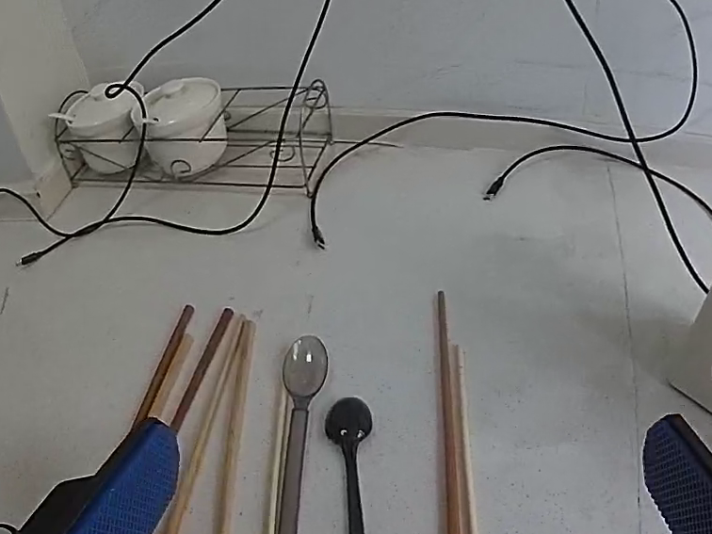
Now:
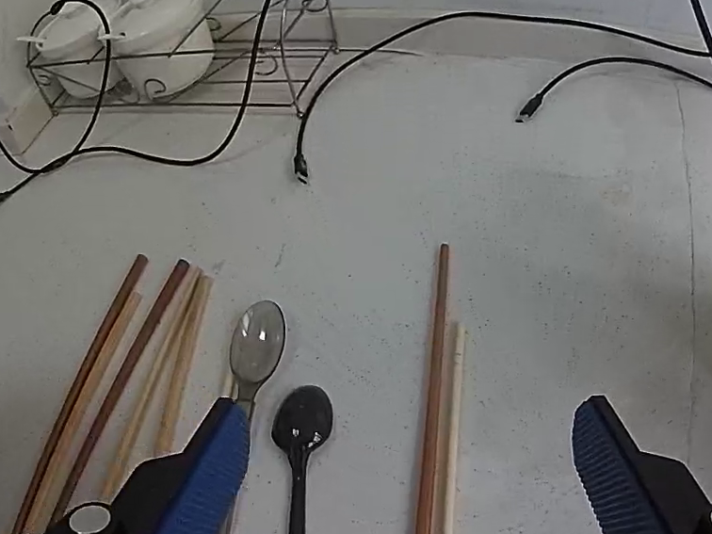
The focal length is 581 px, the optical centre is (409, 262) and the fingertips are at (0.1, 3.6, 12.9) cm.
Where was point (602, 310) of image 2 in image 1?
[561, 332]
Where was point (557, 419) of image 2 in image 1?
[535, 406]
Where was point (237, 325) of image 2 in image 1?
[287, 354]
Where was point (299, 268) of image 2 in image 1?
[327, 313]
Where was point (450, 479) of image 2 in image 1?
[467, 454]
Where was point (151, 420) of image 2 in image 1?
[218, 430]
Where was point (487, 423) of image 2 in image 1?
[486, 412]
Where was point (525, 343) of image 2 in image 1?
[507, 356]
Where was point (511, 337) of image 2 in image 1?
[497, 353]
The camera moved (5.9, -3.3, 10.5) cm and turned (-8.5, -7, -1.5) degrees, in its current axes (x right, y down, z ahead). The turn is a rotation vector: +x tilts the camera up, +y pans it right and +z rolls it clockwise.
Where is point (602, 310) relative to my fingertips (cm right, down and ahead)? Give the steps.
In image 1: (561, 332)
Lens distortion: small
Corrected for the turn = (561, 332) rotated by (8.5, 7, 1.5) degrees = (638, 251)
Disparity in y = 251 − 310 = -59 px
Pixels from centre = 251 − 262 = -11 px
Depth = (focal length × move down − pixels from centre × move ahead) / disparity = (581 × (-3.3) − (-11) × 10.5) / (-59) = (-1917.3 − (-115.5)) / (-59) = -1801.8 / (-59) = 30.5 cm
Right of the camera ≈ 10.6 cm
Down from the camera ≈ 2.6 cm
From the fingertips = (right, down, depth) − fingertips = (10.6, 2.6, 30.5) − (0.1, 3.6, 12.9) = (10.5, -1.0, 17.6) cm
Between the fingers? no
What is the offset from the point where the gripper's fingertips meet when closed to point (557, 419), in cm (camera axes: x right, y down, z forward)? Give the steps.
In image 1: (535, 406)
Lens distortion: small
Corrected for the turn = (535, 406) rotated by (8.5, 7, 1.5) degrees = (605, 325)
Disparity in y = 325 − 419 = -94 px
Pixels from centre = 325 − 262 = 63 px
Depth = (focal length × move down − pixels from centre × move ahead) / disparity = (581 × (-3.3) − 63 × 10.5) / (-94) = (-1917.3 − 661.5) / (-94) = -2578.8 / (-94) = 27.4 cm
Right of the camera ≈ 7.3 cm
Down from the camera ≈ 7.8 cm
From the fingertips = (right, down, depth) − fingertips = (7.3, 7.8, 27.4) − (0.1, 3.6, 12.9) = (7.2, 4.2, 14.5) cm
Between the fingers? no
